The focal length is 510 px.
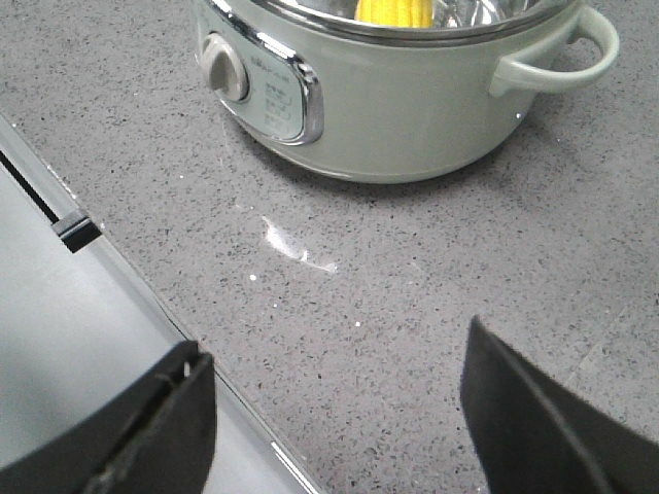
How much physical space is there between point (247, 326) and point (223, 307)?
20 millimetres

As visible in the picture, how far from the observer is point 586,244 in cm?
35.0

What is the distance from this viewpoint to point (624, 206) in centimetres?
36.8

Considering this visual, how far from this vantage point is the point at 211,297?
0.32 metres

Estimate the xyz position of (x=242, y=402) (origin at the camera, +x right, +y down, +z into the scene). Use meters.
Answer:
(-0.047, 0.095, 0.287)

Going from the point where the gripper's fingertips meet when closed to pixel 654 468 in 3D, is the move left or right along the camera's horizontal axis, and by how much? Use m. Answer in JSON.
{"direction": "right", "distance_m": 0.038}

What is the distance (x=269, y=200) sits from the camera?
0.35 meters

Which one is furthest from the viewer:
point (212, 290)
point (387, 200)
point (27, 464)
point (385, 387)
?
point (387, 200)

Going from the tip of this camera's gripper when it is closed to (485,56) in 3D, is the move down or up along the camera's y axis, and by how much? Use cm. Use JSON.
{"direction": "up", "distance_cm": 12.1}

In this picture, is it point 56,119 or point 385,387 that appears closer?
point 385,387

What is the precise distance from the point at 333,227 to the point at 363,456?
0.471 ft

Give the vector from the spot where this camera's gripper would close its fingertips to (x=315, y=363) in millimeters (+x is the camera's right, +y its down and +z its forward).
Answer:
(-9, 44, 183)

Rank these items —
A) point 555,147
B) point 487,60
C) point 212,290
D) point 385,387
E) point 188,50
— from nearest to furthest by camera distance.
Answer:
point 487,60, point 385,387, point 212,290, point 555,147, point 188,50

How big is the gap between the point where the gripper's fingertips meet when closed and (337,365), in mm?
188

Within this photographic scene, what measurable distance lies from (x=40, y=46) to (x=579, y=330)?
1.480ft

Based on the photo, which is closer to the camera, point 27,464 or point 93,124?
point 27,464

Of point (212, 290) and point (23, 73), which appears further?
point (23, 73)

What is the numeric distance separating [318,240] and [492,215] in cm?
12.4

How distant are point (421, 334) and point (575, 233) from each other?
0.14 metres

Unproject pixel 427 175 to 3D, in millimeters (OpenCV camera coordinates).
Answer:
(67, -39, 334)

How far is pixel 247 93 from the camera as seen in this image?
297 mm

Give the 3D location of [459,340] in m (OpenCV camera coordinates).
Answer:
(0.082, 0.064, 0.311)

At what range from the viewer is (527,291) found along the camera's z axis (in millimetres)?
330

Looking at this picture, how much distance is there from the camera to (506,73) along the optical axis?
26.3 cm

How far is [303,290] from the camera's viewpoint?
321mm

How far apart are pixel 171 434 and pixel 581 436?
2.60 inches

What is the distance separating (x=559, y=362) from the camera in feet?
1.01
